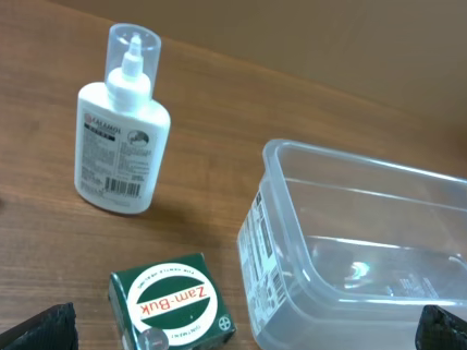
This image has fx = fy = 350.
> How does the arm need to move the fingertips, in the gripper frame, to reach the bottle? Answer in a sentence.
The bottle is 0.080 m left, 0.017 m up and 0.152 m forward.
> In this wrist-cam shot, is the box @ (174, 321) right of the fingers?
nope
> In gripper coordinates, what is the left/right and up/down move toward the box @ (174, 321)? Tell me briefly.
Go 0.044 m left and 0.087 m down.
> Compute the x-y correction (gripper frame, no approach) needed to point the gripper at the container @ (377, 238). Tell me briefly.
Shift 0.131 m right and 0.125 m down.
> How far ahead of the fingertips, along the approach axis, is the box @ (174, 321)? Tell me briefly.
0.086 m ahead.
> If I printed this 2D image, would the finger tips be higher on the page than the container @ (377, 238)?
Nope.
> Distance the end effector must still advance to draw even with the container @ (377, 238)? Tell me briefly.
0.236 m forward.
